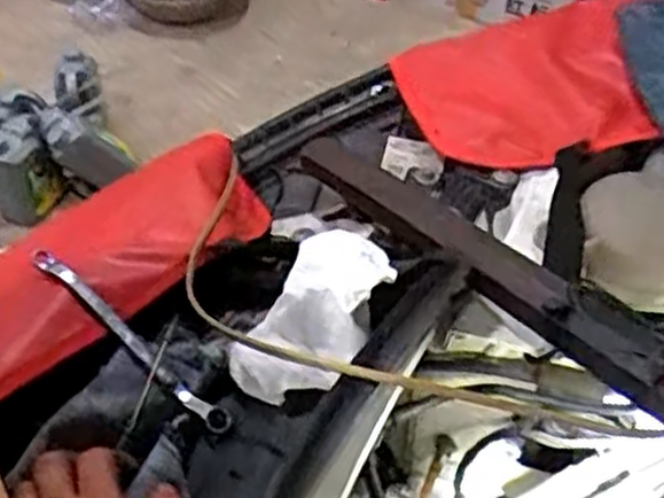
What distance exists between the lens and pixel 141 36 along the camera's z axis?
2.322 meters

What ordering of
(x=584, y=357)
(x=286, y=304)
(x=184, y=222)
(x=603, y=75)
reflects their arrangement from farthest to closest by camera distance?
(x=603, y=75) → (x=184, y=222) → (x=286, y=304) → (x=584, y=357)

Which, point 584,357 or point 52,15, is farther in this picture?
point 52,15

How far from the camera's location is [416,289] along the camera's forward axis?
0.533 metres

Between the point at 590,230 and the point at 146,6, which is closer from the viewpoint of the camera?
the point at 590,230

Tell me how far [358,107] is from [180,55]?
1.569 meters

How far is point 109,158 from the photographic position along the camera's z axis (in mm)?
1776

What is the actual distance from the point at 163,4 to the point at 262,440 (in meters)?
2.135

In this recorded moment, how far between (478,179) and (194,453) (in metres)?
0.311

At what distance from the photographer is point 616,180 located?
2.144 ft

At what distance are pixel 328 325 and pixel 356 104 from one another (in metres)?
0.318

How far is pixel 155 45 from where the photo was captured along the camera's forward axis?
2.292 metres

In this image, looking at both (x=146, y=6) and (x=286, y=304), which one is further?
(x=146, y=6)

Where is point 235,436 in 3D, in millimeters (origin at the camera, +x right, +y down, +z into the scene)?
(-54, 105, 484)

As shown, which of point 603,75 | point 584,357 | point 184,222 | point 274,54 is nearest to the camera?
point 584,357

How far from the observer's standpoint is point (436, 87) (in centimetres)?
80.1

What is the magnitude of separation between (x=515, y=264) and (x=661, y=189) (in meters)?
0.200

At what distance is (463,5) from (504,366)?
6.386ft

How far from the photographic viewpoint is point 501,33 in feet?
2.693

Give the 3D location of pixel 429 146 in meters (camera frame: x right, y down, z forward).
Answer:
(0.081, -0.086, 0.728)

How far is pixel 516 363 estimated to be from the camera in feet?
1.826

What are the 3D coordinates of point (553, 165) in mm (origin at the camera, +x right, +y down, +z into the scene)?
(164, -62, 650)

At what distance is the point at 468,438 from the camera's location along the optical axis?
2.106 ft
